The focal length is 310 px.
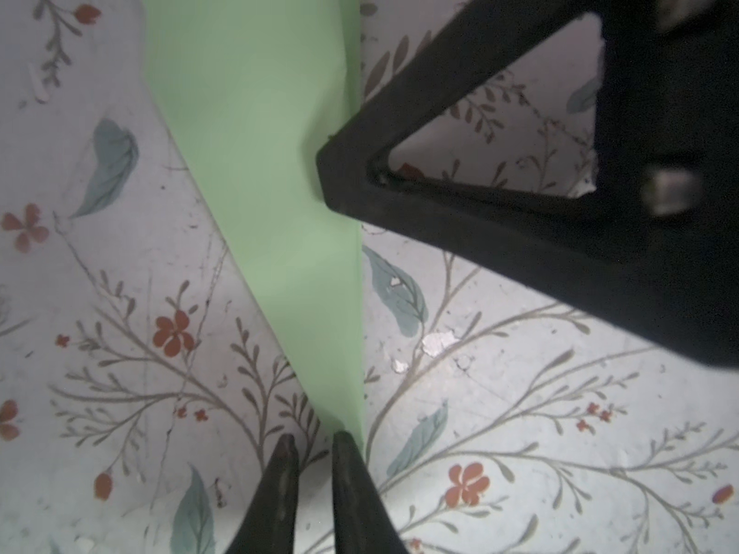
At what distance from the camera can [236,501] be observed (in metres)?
0.093

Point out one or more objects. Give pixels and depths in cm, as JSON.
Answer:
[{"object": "table", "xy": [45, 312], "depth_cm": 7.6}, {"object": "paper plane", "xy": [276, 192], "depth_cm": 8.7}]

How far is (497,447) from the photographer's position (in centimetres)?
11.0

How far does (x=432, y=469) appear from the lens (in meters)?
0.106

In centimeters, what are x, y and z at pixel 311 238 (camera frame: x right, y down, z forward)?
(-1.8, -1.1, 9.0)

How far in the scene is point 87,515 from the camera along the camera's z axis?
0.272ft

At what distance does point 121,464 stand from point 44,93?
0.338ft

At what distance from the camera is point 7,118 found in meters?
0.069

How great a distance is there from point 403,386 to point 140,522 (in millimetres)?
91

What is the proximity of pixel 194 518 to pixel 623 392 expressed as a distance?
0.144m

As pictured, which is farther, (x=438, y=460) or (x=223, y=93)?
(x=438, y=460)

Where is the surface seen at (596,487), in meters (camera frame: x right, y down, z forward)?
(0.075, 0.066, 0.119)

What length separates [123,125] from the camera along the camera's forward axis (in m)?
0.076

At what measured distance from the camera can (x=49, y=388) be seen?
0.077m

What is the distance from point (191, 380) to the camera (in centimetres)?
8.6

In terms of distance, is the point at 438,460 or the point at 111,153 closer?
the point at 111,153

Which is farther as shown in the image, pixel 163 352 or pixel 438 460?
pixel 438 460

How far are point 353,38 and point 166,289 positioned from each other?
3.42 inches
